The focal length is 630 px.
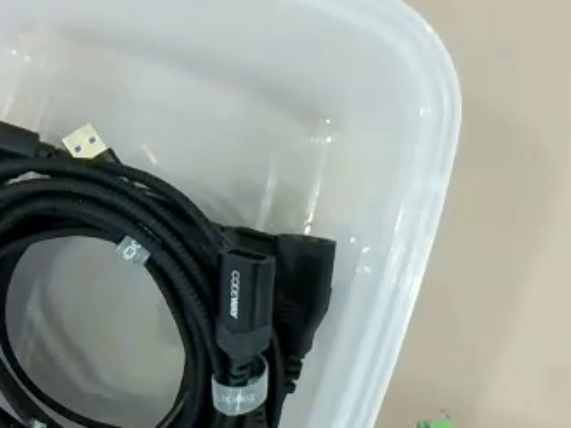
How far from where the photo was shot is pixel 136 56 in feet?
0.904

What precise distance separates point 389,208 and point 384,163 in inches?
1.14

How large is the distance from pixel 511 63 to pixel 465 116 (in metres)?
0.038

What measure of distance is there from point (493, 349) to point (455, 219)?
6.9cm

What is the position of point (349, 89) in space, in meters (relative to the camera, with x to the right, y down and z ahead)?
(0.025, -0.049, 0.242)

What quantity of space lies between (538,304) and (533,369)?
0.035 meters

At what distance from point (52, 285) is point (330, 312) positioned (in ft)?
0.439

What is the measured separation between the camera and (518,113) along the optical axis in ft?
0.984

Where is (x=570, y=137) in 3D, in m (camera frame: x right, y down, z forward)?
(0.147, -0.041, 0.302)

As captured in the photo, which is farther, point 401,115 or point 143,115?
point 143,115

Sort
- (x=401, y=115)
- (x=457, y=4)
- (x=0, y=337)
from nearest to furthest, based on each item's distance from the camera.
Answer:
1. (x=401, y=115)
2. (x=0, y=337)
3. (x=457, y=4)

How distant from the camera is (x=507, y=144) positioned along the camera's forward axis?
0.300m

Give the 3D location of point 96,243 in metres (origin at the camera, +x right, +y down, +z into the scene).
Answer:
(-0.087, 0.013, 0.282)

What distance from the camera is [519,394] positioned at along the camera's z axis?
0.305 metres

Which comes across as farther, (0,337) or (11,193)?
(0,337)

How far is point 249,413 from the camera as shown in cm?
21.8

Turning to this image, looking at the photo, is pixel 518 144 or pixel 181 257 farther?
pixel 518 144

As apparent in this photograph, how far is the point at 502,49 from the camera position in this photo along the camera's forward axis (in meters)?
0.298

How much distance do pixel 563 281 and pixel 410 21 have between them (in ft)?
0.616

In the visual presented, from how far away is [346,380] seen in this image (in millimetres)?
195

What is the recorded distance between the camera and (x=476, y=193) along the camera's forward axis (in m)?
0.300

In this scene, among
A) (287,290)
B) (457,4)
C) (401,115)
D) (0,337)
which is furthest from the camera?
(457,4)

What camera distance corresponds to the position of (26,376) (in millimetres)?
272
